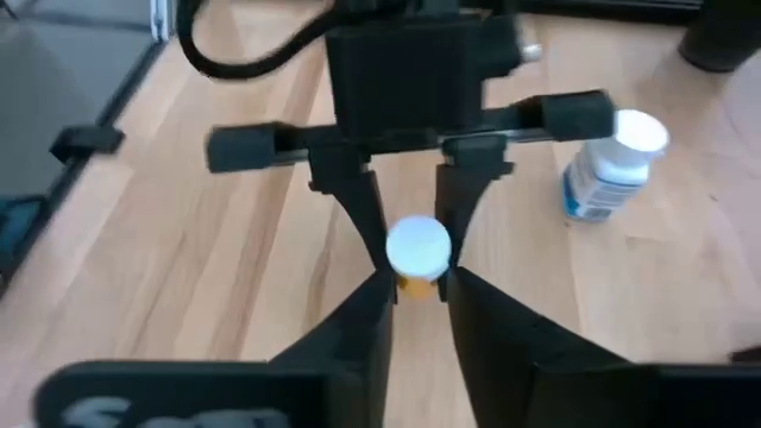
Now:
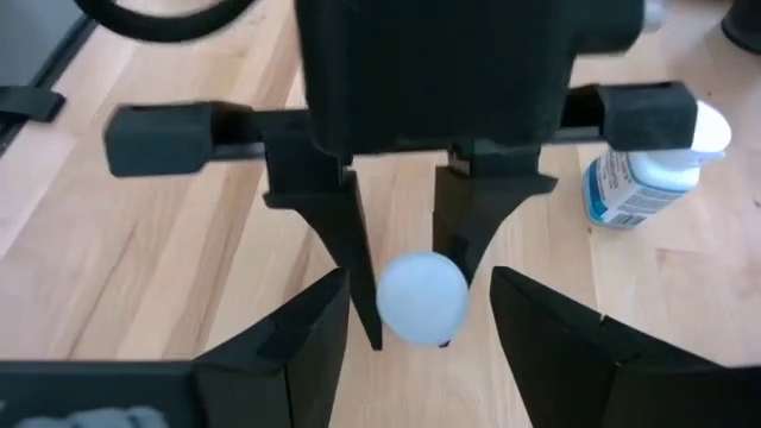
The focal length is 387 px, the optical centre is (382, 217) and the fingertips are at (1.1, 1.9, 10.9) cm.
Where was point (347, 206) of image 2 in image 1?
[366, 191]
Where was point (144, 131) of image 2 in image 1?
[231, 142]
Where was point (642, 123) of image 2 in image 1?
[574, 120]
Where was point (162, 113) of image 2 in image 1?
[242, 131]
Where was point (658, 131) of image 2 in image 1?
[586, 126]
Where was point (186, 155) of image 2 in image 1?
[259, 157]
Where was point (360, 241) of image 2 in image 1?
[379, 223]
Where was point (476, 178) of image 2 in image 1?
[459, 167]
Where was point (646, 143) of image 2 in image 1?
[578, 135]
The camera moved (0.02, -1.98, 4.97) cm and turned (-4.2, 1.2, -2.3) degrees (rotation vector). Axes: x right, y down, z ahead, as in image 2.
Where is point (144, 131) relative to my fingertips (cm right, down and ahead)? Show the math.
Same point in image 1: (231, 142)
Lens distortion: small
Without the rotation = (231, 142) rotated by (4.2, -1.2, 2.3) degrees = (223, 105)
Disparity in x = 223 - 144 = 79 px
Pixels from centre = 223 - 382 = -159 px
Depth = (focal length × move right - pixels from centre × move ahead) / disparity = (387 × 0.02 - (-159) × 4.97) / 79 = (7.74 - (-790.23)) / 79 = 797.97 / 79 = 10.1 cm
Right of the camera = (x - centre x) × depth / focal length = (144 - 382) × 10.1 / 387 = -6.2 cm
Down from the camera = (y - centre y) × depth / focal length = (131 - 217) × 10.1 / 387 = -2.2 cm
Offset = (right, down, depth) - fingertips = (-6.2, -2.2, 10.1) - (1.1, 1.9, 10.9) = (-7.3, -4.1, -0.8) cm
Would the fingertips close on that exact spot? no
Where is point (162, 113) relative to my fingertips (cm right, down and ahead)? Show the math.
Same point in image 1: (242, 131)
Lens distortion: small
Without the rotation = (242, 131) rotated by (4.2, -1.2, 2.3) degrees = (234, 94)
Disparity in x = 234 - 162 = 72 px
Pixels from centre = 234 - 382 = -148 px
Depth = (focal length × move right - pixels from centre × move ahead) / disparity = (387 × 0.02 - (-148) × 4.97) / 72 = (7.74 - (-735.56)) / 72 = 743.3 / 72 = 10.3 cm
Right of the camera = (x - centre x) × depth / focal length = (162 - 382) × 10.3 / 387 = -5.9 cm
Down from the camera = (y - centre y) × depth / focal length = (113 - 217) × 10.3 / 387 = -2.8 cm
Offset = (right, down, depth) - fingertips = (-5.9, -2.8, 10.3) - (1.1, 1.9, 10.9) = (-7.0, -4.7, -0.6) cm
Would the fingertips close on that exact spot? no
